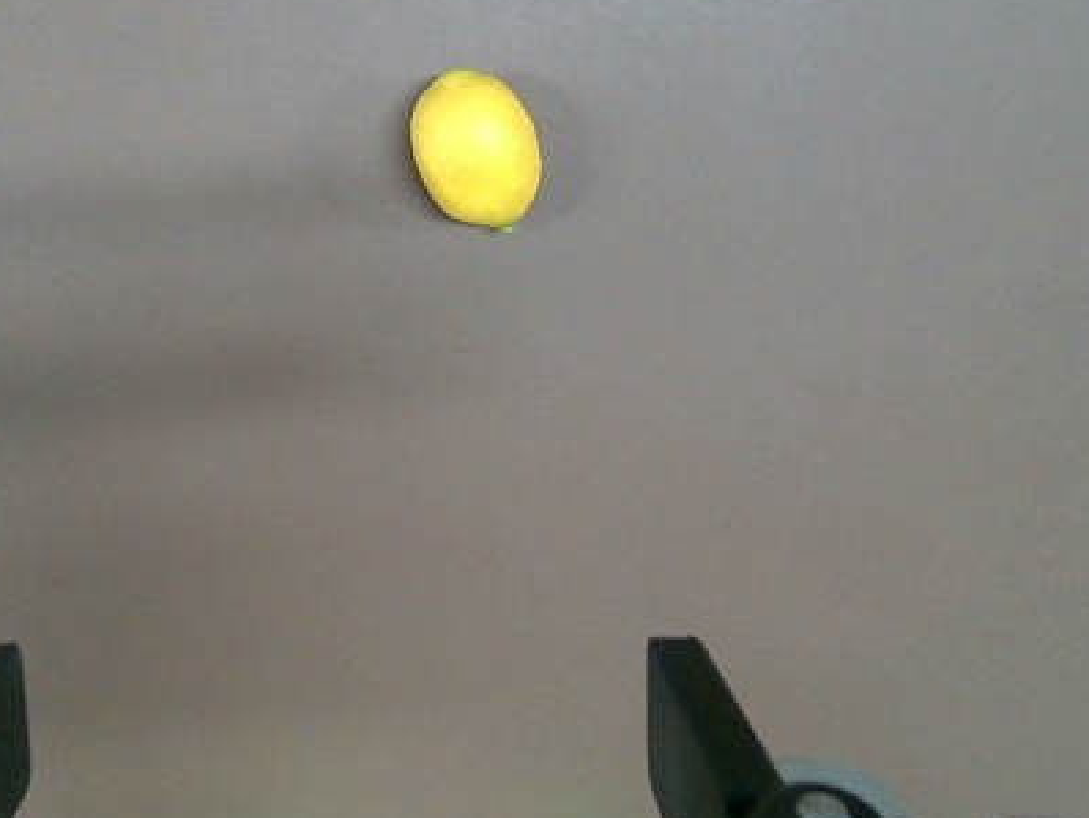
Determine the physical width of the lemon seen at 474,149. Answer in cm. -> 6.5 centimetres
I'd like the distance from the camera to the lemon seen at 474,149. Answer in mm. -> 527 millimetres
